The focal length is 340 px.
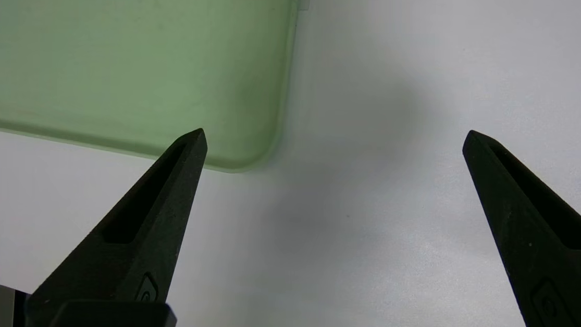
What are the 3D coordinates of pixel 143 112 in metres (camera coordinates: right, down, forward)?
(-0.108, -0.038, 0.251)

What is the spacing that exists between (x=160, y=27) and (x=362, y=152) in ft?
0.542

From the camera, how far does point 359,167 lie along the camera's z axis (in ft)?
0.699

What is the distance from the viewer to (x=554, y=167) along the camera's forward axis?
183 millimetres

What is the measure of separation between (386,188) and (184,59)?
6.41 inches

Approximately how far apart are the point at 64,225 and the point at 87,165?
0.057 m

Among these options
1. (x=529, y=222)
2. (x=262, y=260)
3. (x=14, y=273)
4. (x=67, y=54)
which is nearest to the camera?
(x=529, y=222)

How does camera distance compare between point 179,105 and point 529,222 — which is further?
point 179,105

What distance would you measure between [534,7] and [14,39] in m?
0.369

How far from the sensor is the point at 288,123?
0.730ft

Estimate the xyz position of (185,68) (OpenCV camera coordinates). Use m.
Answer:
(-0.073, -0.066, 0.237)

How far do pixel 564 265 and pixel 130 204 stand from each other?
97mm

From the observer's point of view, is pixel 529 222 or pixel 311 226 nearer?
pixel 529 222

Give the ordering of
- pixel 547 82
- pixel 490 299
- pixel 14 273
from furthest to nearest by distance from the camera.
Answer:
pixel 14 273 > pixel 490 299 > pixel 547 82

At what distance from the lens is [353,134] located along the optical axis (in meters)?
0.212

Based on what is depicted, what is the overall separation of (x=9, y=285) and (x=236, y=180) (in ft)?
0.803

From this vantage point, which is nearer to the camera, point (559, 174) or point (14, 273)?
point (559, 174)

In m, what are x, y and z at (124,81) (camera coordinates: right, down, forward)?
(-0.122, -0.061, 0.252)

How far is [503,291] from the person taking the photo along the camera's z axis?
19.7 cm

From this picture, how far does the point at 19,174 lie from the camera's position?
29.2 cm

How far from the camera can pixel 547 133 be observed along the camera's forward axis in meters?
0.182

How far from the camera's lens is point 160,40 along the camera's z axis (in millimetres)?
240

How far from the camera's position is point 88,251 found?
0.233 feet
